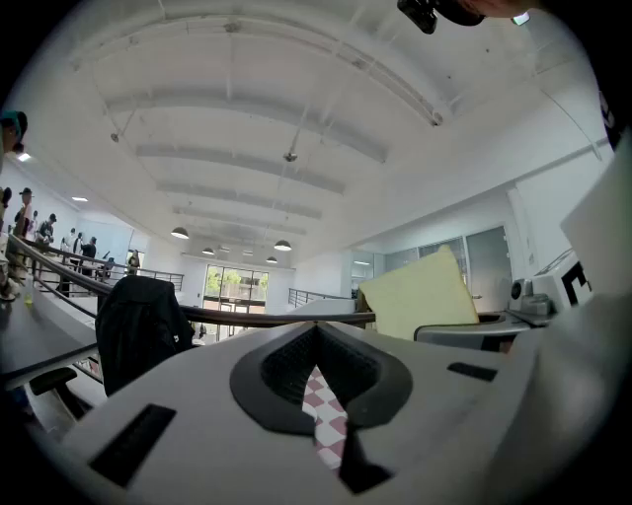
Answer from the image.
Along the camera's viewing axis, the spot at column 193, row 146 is 2249 mm out.
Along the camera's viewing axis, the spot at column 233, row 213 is 4578 mm out.
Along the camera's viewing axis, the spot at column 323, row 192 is 3752 mm out.
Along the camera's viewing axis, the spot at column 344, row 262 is 3817 mm out.
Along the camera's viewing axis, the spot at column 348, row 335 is 82 mm out.
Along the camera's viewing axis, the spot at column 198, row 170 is 2857 mm out.
